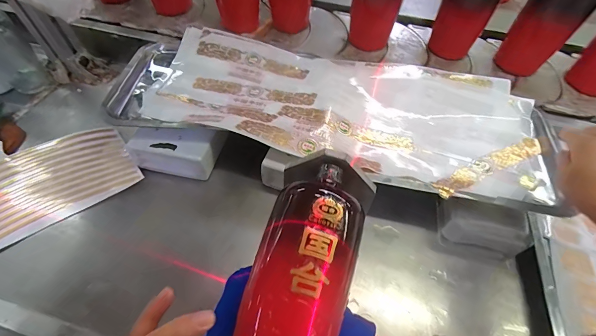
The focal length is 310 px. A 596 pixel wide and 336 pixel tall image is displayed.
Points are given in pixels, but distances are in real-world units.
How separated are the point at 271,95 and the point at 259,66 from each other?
0.073 meters

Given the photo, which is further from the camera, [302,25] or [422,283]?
[302,25]

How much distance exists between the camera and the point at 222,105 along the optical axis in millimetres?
436

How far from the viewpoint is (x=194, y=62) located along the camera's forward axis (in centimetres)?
48.7

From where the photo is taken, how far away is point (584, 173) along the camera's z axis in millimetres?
264

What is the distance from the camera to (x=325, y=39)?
0.582 metres

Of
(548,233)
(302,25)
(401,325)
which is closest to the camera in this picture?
(401,325)

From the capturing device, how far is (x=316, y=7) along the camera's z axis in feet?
2.064

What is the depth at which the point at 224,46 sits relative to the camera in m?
0.504

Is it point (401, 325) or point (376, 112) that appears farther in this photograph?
point (376, 112)

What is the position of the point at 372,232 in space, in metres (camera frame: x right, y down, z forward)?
(0.094, 0.081, 0.386)

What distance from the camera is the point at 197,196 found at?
0.422 m

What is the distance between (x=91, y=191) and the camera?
0.405 meters

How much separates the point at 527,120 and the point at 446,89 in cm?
11.9

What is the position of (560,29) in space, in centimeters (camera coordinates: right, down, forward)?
(40.1, -21.1, 46.7)

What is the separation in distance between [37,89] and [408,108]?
0.598 metres

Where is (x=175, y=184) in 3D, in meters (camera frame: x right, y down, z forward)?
(-0.168, 0.022, 0.420)

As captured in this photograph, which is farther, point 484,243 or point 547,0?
point 547,0

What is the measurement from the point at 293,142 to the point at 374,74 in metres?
0.195

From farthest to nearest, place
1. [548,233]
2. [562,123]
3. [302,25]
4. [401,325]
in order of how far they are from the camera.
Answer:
[302,25], [562,123], [548,233], [401,325]

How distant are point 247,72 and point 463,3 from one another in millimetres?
362

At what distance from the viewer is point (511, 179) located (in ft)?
1.255

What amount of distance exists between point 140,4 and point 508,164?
716 millimetres
